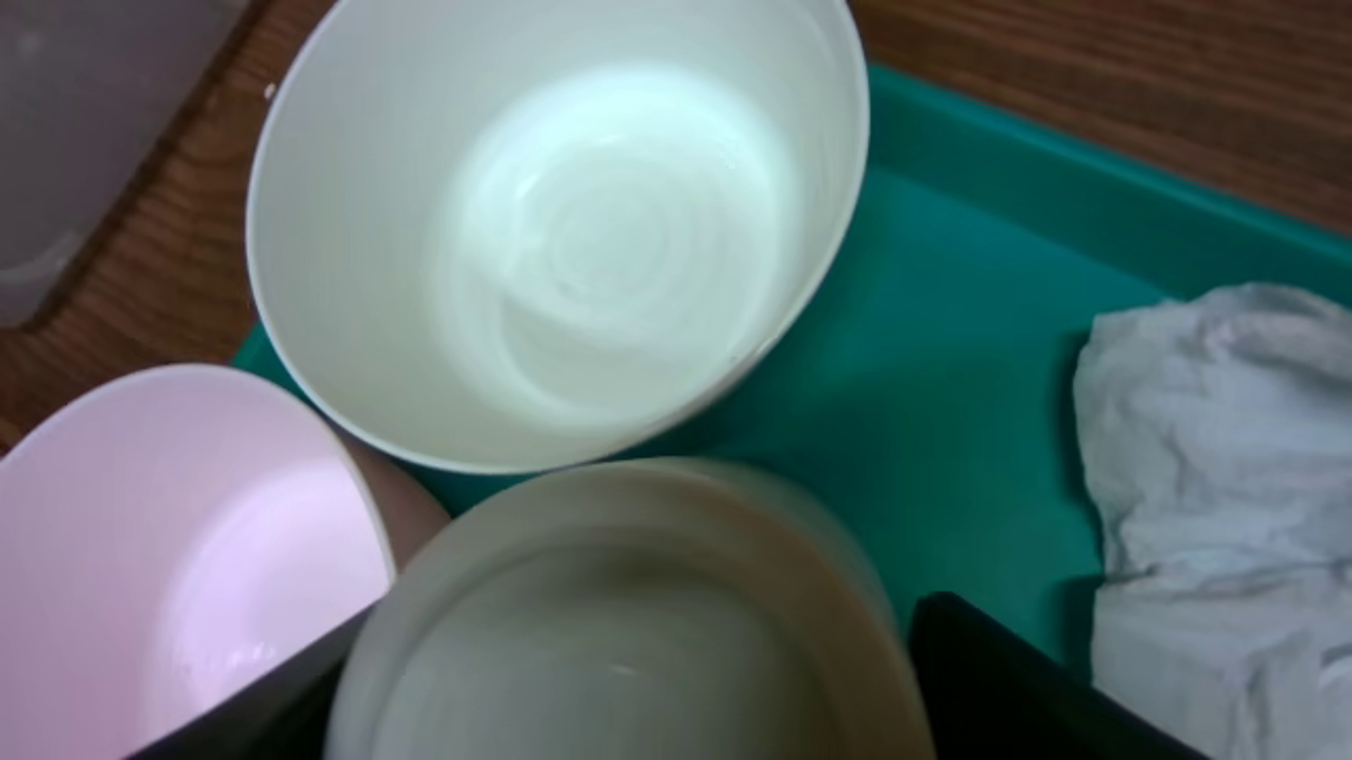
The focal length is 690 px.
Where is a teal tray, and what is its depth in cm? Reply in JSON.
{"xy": [1021, 233], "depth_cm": 14.4}
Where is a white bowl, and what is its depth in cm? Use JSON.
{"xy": [560, 172], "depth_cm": 16.5}
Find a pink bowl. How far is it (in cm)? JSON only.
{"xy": [214, 526], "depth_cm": 16.0}
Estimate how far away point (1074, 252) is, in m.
0.140
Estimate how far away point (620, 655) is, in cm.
6.4
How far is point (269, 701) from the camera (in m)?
0.062
